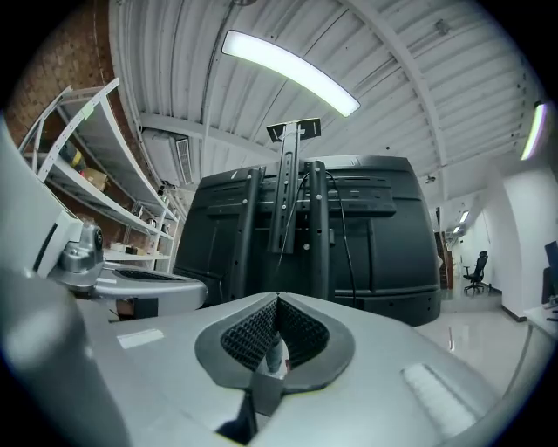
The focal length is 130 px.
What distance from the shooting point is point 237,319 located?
0.203ft

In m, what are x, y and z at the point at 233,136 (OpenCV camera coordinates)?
(-0.652, -1.269, 1.607)

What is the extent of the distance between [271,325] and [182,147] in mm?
2345

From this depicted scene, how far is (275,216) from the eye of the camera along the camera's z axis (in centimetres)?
39.4

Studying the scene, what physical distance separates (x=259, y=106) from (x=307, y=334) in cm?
190.1

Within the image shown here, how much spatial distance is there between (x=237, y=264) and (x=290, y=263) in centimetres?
15.4

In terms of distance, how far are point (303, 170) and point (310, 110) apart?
1390 mm

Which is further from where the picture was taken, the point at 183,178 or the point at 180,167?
the point at 183,178

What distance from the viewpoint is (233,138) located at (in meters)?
1.61

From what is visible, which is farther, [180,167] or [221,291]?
[180,167]

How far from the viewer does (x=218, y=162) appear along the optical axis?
2210 mm

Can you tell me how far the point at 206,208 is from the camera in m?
0.63

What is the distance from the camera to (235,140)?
1618 mm

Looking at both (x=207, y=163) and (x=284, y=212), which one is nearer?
(x=284, y=212)

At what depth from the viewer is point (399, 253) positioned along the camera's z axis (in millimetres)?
326

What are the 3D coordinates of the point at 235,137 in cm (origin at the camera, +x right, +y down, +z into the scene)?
(-61.8, -126.3, 162.5)

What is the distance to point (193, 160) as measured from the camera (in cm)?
208.7

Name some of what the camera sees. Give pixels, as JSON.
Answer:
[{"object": "cable", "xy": [343, 230]}]
